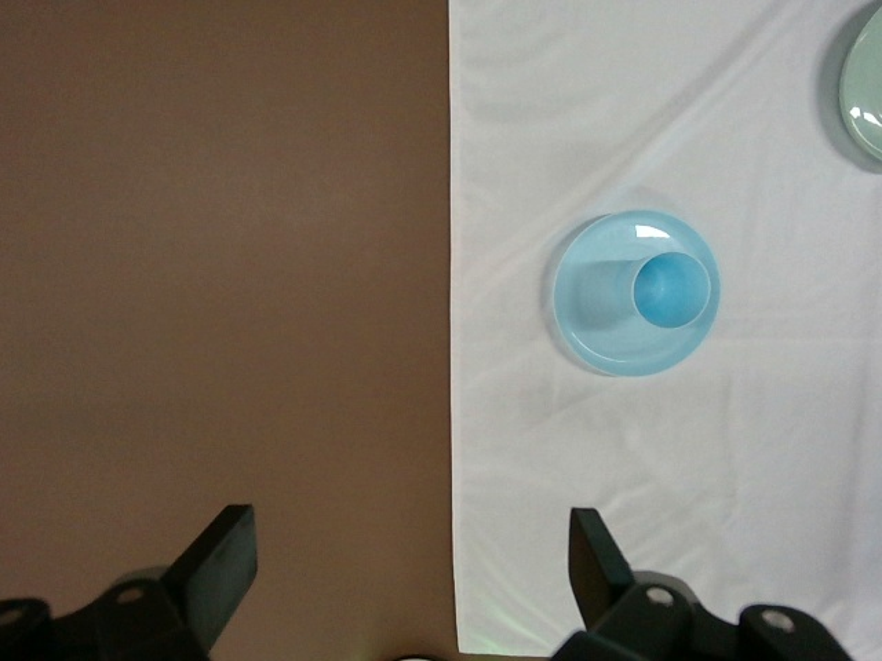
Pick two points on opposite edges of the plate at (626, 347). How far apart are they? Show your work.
Real span ≈ 18.4 cm
Opposite edges: (636, 211), (636, 375)
Span in the image = 375 − 211 = 164 px
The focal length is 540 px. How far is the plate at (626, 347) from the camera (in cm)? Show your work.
Depth = focal length × real span ÷ span in the image = 540 × 18.4 ÷ 164 = 60.6 cm
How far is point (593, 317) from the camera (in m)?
0.601
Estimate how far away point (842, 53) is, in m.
0.558
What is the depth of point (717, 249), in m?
0.592
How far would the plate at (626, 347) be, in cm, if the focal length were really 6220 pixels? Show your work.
Depth = focal length × real span ÷ span in the image = 6220 × 18.4 ÷ 164 = 697.9 cm
